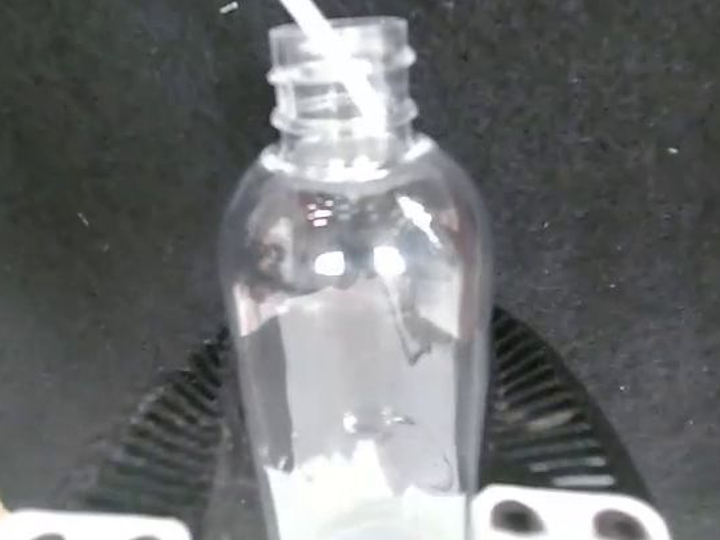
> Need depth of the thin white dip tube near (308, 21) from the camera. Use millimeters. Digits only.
108
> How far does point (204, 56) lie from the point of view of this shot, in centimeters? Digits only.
11.2
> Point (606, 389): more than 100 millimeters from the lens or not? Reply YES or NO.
YES
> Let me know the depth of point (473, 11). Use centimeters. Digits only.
10.8
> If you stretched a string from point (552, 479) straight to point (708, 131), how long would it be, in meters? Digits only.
0.076
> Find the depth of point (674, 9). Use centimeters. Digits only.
10.7
